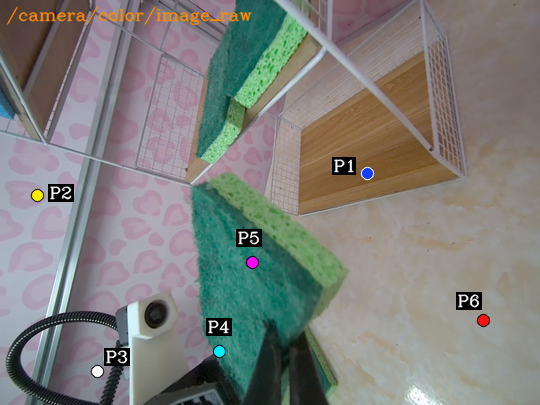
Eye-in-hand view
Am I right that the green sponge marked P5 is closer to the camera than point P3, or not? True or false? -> True.
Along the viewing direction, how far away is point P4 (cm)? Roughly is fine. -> 14
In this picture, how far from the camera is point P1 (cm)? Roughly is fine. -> 36
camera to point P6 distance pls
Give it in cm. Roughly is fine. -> 22
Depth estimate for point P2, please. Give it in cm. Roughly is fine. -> 49
